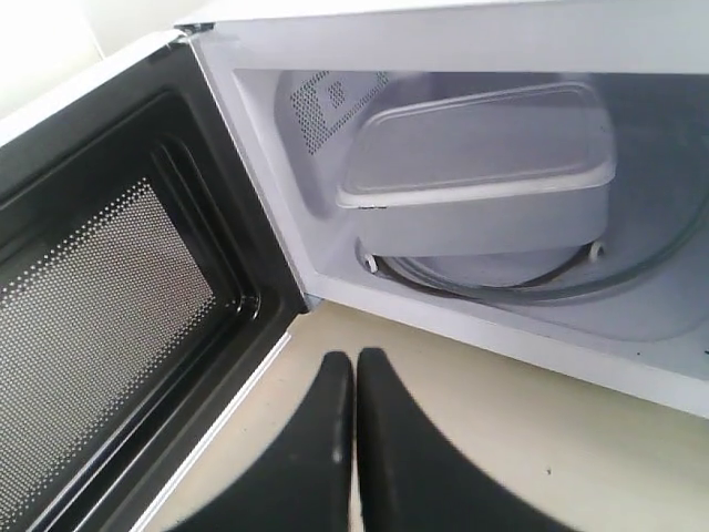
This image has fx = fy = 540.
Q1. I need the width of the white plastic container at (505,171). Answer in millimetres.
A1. 185 millimetres.

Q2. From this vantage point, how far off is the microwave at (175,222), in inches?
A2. 14.2 inches.

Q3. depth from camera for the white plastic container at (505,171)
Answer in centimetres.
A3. 36.8 centimetres.

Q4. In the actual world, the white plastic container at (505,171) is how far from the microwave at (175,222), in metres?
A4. 0.222 metres.

